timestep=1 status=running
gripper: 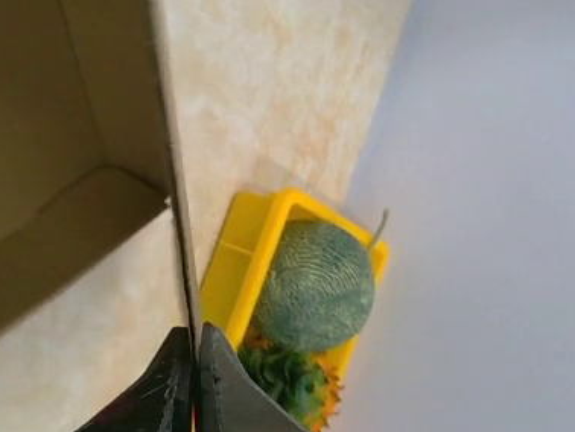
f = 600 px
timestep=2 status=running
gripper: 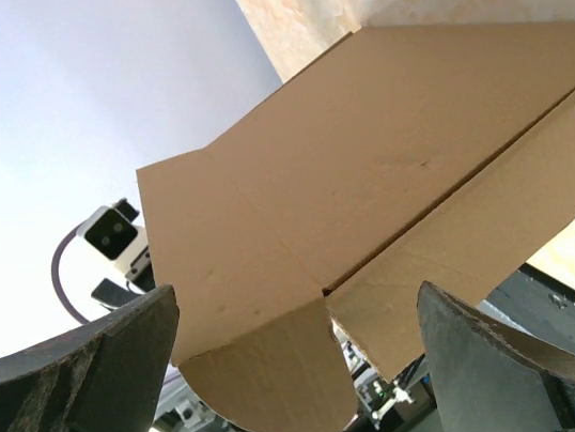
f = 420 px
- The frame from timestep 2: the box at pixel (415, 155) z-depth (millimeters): 186
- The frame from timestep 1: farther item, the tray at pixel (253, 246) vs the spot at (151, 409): tray at pixel (253, 246)
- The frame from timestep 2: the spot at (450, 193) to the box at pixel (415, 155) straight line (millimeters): 34
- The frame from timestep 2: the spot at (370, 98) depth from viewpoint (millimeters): 256
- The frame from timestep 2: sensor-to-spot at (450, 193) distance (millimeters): 158
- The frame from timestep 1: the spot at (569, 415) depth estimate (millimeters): 581
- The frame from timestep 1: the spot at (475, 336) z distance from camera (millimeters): 634
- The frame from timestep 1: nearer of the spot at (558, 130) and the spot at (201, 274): spot at (201, 274)
